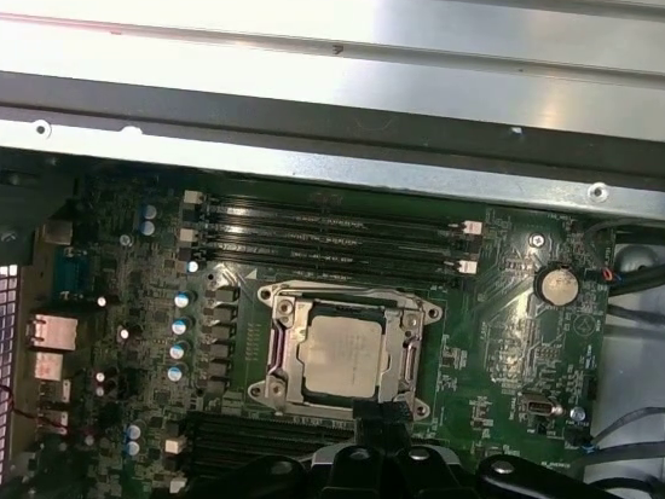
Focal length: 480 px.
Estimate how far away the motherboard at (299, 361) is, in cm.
26.0
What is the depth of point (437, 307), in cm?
26.8
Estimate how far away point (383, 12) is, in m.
0.290
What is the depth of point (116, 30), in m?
0.291
